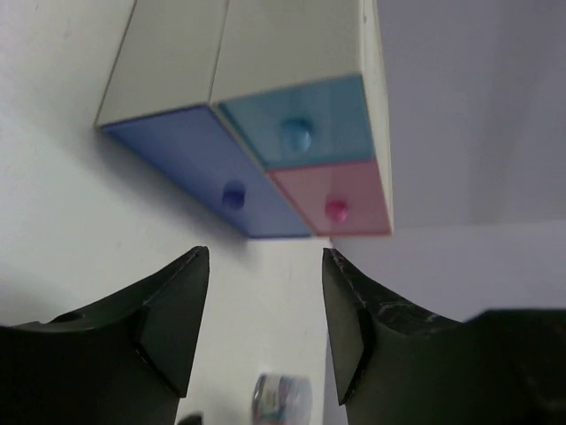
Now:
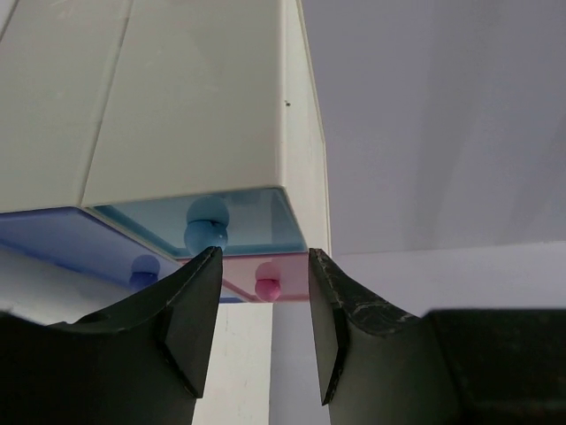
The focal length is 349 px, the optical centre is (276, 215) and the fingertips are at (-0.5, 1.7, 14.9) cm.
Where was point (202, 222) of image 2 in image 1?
[293, 123]
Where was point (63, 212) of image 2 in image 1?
[195, 112]
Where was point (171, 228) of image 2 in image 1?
[268, 132]
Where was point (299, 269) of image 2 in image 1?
[367, 188]
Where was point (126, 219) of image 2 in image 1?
[235, 121]
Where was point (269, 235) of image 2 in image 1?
[342, 140]
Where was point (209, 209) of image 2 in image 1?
[299, 108]
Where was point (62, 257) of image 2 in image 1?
[177, 174]
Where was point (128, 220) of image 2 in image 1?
[237, 122]
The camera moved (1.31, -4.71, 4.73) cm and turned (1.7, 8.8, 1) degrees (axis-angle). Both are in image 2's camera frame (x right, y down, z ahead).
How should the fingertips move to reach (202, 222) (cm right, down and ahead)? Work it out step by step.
Same point in image 1: (293, 123)
Lens distortion: small
Without the rotation = (293, 123) rotated by (-1.7, -8.8, -1) degrees = (238, 134)
Disparity in y = 134 − 222 = -88 px
Pixels from centre = 134 − 215 = -81 px
Depth = (focal length × move down − pixels from centre × move ahead) / disparity = (349 × (-4.71) − (-81) × 4.73) / (-88) = (-1643.79 − (-383.13)) / (-88) = -1260.66 / (-88) = 14.3 cm
Right of the camera = (x − centre x) × depth / focal length = (202 − 276) × 14.3 / 349 = -3.0 cm
Down from the camera = (y − centre y) × depth / focal length = (222 − 215) × 14.3 / 349 = 0.3 cm
From the fingertips = (right, down, depth) − fingertips = (-3.0, 0.3, 14.3) − (-0.5, 1.7, 14.9) = (-2.5, -1.4, -0.6) cm
Between the fingers? maybe
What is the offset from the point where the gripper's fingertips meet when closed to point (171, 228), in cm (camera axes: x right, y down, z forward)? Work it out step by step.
Same point in image 1: (268, 132)
Lens distortion: small
Without the rotation = (268, 132) rotated by (-1.7, -8.8, -1) degrees = (213, 142)
Disparity in y = 142 − 228 = -86 px
Pixels from centre = 142 − 215 = -73 px
Depth = (focal length × move down − pixels from centre × move ahead) / disparity = (349 × (-4.71) − (-73) × 4.73) / (-86) = (-1643.79 − (-345.29)) / (-86) = -1298.5 / (-86) = 15.1 cm
Right of the camera = (x − centre x) × depth / focal length = (171 − 276) × 15.1 / 349 = -4.5 cm
Down from the camera = (y − centre y) × depth / focal length = (228 − 215) × 15.1 / 349 = 0.6 cm
From the fingertips = (right, down, depth) − fingertips = (-4.5, 0.6, 15.1) − (-0.5, 1.7, 14.9) = (-4.0, -1.1, 0.2) cm
Between the fingers? maybe
